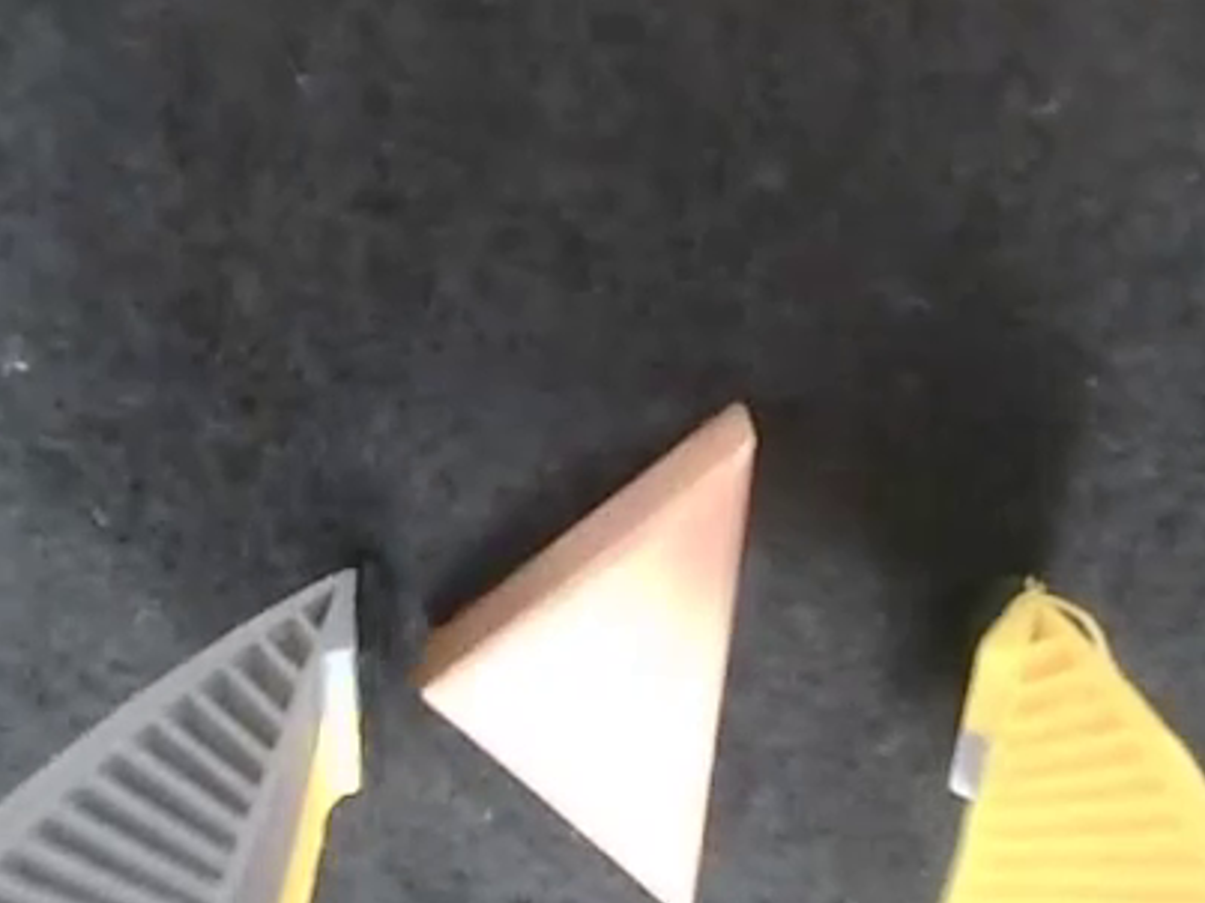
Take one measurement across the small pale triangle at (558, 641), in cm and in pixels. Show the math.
Physical span: about 2.5 cm
Endpoints: (447, 626), (728, 664)
Span in the image = sqrt((728 - 447)^2 + (664 - 626)^2) = 284 px
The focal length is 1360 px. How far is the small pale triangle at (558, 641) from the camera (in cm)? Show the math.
Distance = focal length * physical span / span in the image = 1360 * 2.5 / 284 = 12.0 cm
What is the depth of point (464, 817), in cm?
13.1
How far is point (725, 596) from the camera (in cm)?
11.8
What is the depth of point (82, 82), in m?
0.105
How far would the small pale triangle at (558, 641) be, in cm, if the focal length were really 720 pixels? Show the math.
Distance = focal length * physical span / span in the image = 720 * 2.5 / 284 = 6.3 cm
